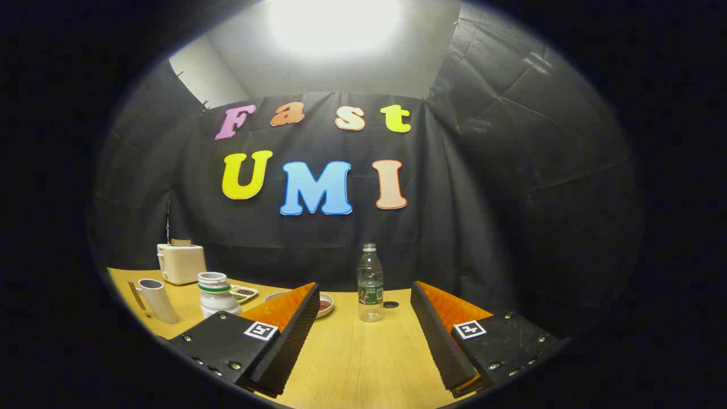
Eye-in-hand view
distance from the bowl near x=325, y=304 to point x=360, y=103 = 122.8 cm
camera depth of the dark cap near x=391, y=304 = 44.5 cm
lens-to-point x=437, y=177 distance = 87.0 cm
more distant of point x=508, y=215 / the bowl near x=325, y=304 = Point x=508, y=215
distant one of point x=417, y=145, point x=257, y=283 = Point x=417, y=145
